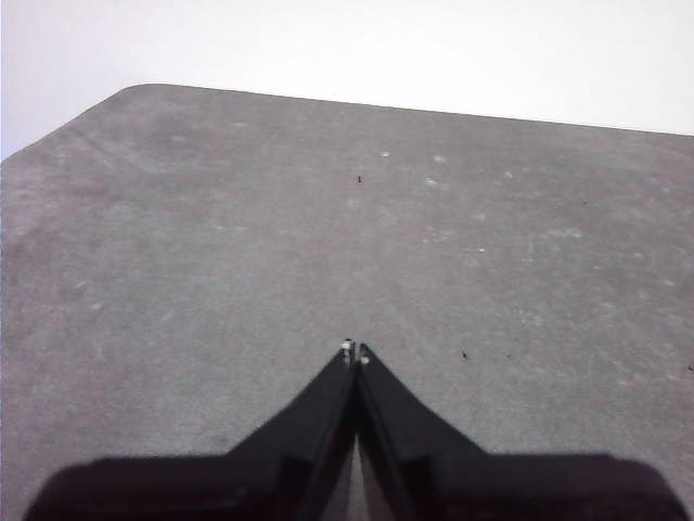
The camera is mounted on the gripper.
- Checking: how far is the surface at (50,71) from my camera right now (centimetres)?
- About 71.3 cm.
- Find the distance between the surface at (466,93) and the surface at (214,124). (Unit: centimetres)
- Just about 36.5 cm.
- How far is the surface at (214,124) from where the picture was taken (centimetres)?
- Roughly 61.3 cm.
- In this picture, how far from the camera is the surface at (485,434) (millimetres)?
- Somewhere near 259 mm.
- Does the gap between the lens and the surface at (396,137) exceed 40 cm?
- Yes
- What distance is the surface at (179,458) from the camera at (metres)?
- It's roughly 0.058 m from the lens.
